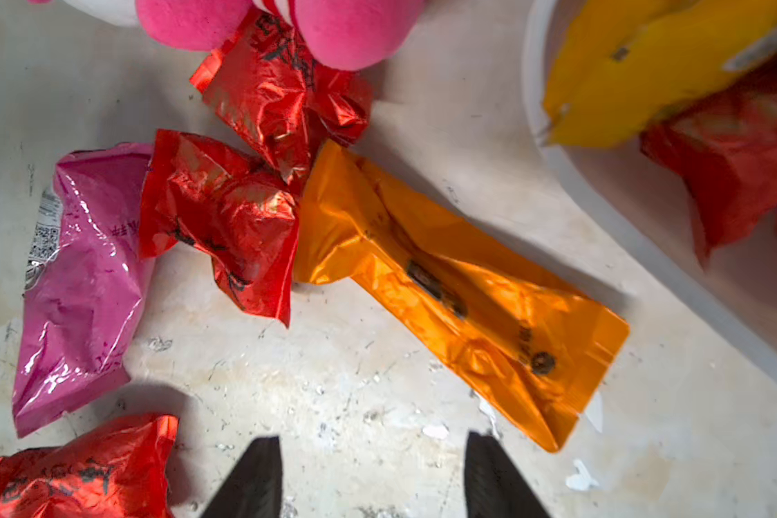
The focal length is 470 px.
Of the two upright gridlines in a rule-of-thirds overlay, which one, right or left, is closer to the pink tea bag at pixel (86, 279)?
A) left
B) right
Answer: A) left
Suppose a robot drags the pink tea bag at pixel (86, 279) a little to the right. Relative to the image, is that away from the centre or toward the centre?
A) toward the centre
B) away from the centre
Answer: A) toward the centre
